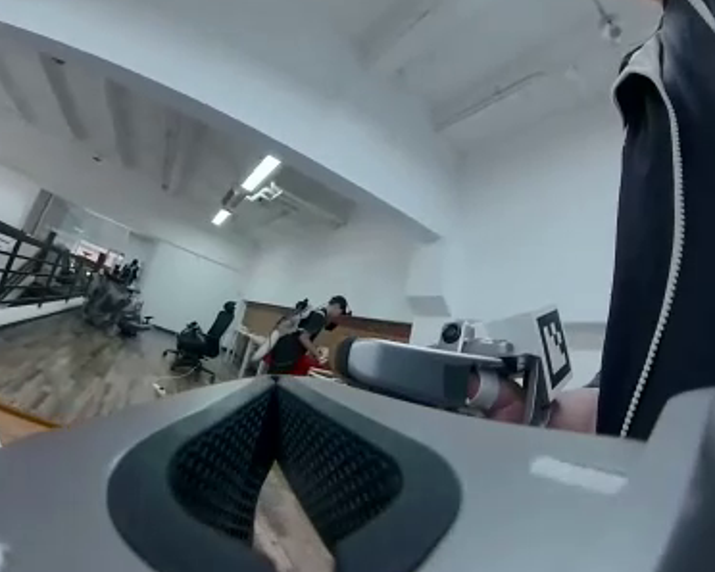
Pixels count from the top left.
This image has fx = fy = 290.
Q: For the spot at pixel (412,35) and the spot at pixel (147,52), how much farther from the camera is the first?
A: approximately 2.1 feet
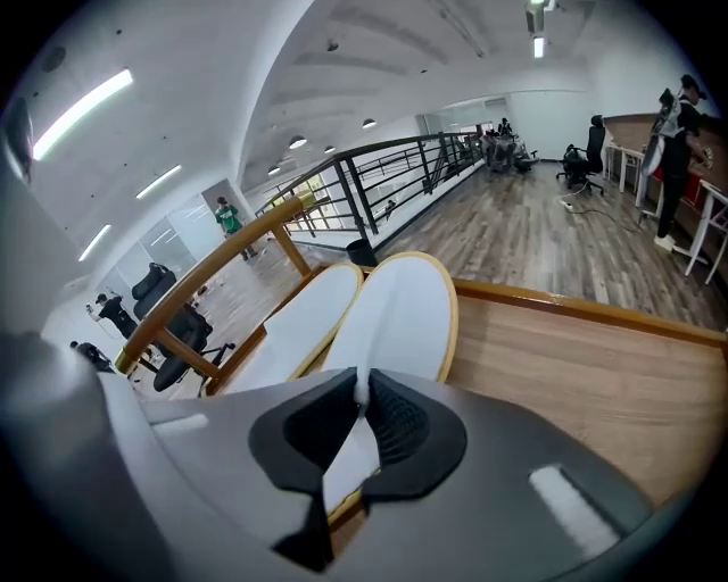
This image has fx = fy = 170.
Q: For the spot at pixel (220,237) and the spot at pixel (233,314), how much farther from the camera is the first?
A: approximately 6.3 feet
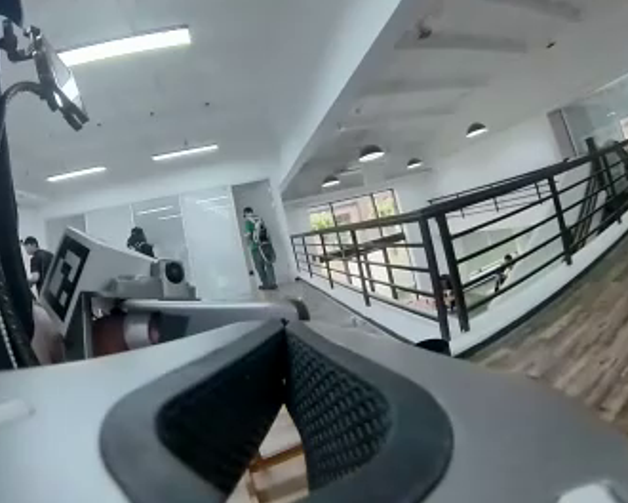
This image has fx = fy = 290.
Q: For the spot at pixel (155,216) and the spot at pixel (259,54), how much farther from the camera is the first?
A: approximately 7.0 feet
